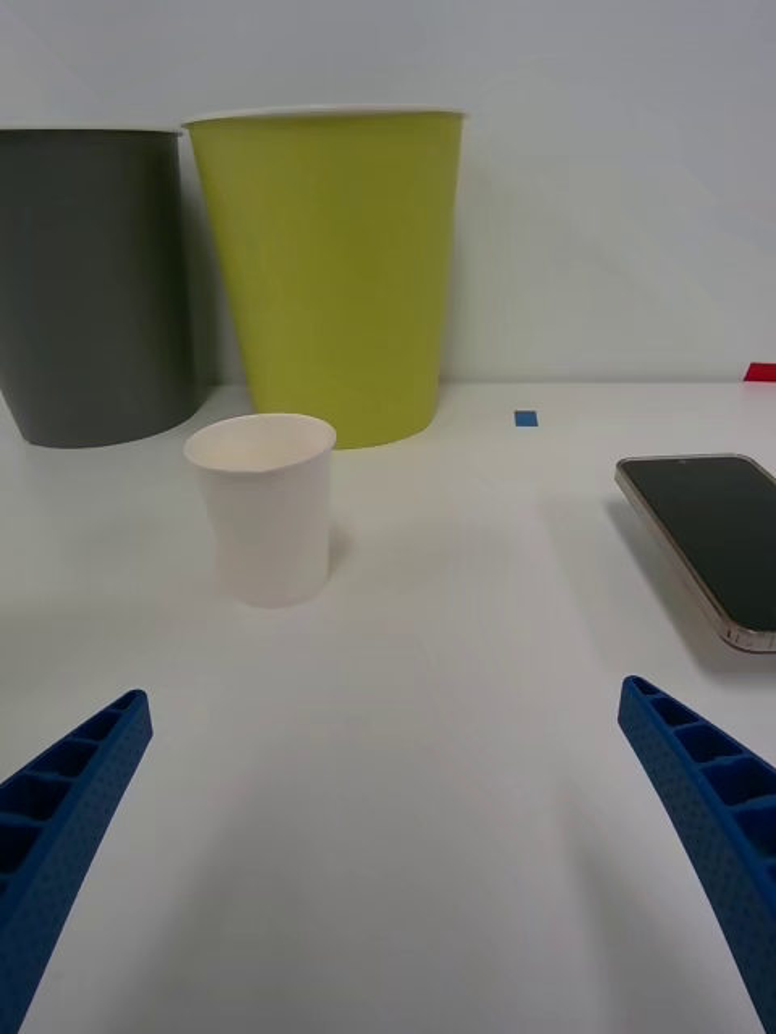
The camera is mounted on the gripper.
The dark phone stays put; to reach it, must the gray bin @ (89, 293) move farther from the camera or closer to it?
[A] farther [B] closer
[B]
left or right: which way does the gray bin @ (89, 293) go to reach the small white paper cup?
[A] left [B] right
[B]
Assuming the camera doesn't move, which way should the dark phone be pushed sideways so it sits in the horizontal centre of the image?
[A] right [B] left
[B]
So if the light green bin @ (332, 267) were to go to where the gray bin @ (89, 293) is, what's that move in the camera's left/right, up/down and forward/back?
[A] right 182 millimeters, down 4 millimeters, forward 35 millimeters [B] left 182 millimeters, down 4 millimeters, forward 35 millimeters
[B]
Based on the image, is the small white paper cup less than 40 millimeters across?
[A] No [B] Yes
[A]
